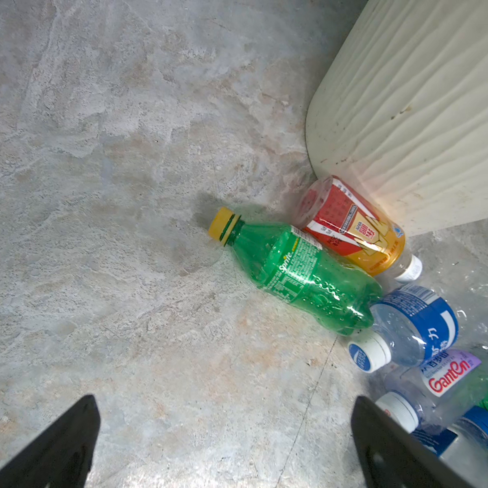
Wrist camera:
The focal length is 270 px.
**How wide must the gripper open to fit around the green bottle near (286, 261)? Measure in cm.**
Close to 5.7 centimeters.

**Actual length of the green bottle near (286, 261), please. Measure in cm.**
About 15.3 centimeters.

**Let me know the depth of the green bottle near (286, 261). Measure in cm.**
22.9 centimeters.

